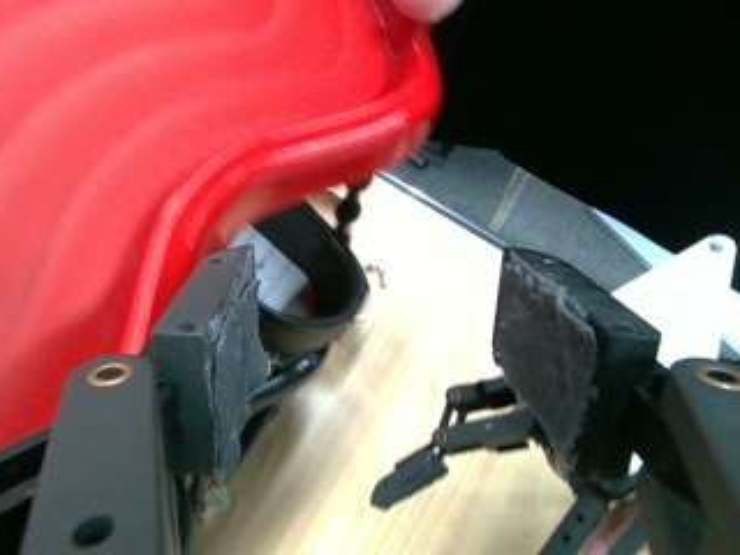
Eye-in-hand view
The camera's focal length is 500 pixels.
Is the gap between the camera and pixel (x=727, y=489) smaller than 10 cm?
Yes.

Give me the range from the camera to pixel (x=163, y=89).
14.8 cm or so.

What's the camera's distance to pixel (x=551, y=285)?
About 8.9 cm from the camera.

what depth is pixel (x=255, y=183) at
14.9 cm or so.

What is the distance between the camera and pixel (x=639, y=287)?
Roughly 19.8 cm.

